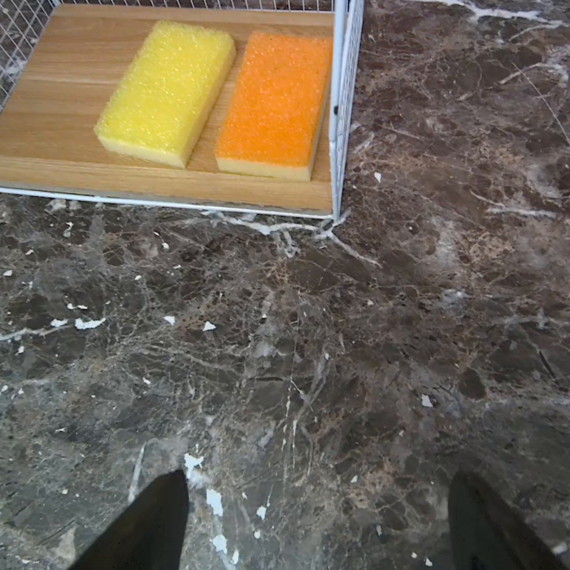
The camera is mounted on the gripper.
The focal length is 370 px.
To close the gap between the orange sponge near (274, 105) and the yellow sponge near (163, 91) by moving only the yellow sponge near (163, 91), which way should the arm slide it in the image, left or right?
a. right
b. left
a
Would light from a torch held at the orange sponge near (274, 105) have to travel right or left across the picture to reach the yellow sponge near (163, 91)?
a. left
b. right
a
